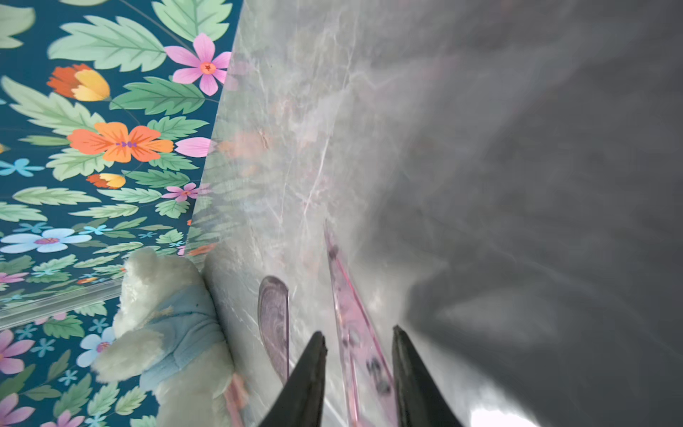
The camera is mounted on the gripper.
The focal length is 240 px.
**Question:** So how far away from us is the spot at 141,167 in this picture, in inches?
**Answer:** It's roughly 12.2 in from the lens.

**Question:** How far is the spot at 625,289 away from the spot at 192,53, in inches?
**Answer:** About 11.6 in, straight-line.

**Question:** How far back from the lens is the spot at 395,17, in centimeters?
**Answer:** Close to 9.0 cm.

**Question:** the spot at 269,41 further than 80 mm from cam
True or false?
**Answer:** true

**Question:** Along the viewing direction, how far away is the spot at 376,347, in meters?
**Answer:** The depth is 0.123 m.

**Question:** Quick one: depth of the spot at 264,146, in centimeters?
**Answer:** It's roughly 18.1 cm from the lens.

